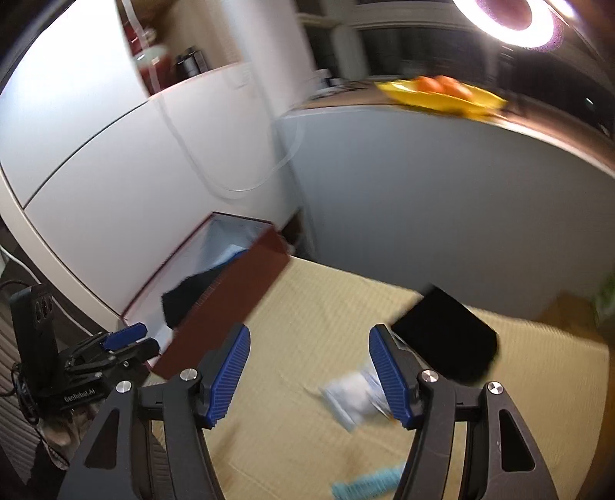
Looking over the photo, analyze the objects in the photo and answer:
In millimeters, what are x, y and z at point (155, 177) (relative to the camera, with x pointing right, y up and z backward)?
(-299, 173, -368)

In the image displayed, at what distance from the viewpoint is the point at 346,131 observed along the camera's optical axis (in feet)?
1.706

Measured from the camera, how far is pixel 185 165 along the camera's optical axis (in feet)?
1.371

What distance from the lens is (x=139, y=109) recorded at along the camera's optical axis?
0.283 meters

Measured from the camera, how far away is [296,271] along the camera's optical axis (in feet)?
1.452

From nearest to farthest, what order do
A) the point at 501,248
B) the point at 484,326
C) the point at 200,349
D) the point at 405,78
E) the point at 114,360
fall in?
the point at 114,360
the point at 484,326
the point at 200,349
the point at 501,248
the point at 405,78

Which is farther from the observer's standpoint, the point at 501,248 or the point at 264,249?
the point at 501,248

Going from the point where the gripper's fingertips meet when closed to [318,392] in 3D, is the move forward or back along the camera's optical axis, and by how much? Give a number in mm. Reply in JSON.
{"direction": "forward", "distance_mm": 159}

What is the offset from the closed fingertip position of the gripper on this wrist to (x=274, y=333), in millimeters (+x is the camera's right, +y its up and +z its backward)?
(-56, -70, -238)

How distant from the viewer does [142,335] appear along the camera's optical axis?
0.217 meters

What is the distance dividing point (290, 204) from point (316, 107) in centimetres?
32.7

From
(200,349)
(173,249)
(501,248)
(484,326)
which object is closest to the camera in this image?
(484,326)

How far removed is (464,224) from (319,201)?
0.458 metres

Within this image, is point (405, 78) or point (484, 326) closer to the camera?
point (484, 326)

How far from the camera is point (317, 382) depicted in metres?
0.297

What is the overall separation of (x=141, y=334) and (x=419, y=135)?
0.615m

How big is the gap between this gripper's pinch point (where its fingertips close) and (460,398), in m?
0.086

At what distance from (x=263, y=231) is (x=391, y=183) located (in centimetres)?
38.5

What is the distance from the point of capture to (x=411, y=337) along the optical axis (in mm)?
290

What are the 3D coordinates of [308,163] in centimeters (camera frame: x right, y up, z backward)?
(-0.2, 30.7, -65.9)

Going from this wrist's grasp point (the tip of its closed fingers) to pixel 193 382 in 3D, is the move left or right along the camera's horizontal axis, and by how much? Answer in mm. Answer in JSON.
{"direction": "left", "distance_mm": 41}

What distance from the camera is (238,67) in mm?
423

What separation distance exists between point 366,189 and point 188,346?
0.576 meters

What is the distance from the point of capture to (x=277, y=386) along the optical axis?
0.306 m

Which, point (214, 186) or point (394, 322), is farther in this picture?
point (214, 186)

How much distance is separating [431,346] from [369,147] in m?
0.474

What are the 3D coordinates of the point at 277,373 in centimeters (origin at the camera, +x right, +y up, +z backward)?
(-4.6, -15.6, -32.0)
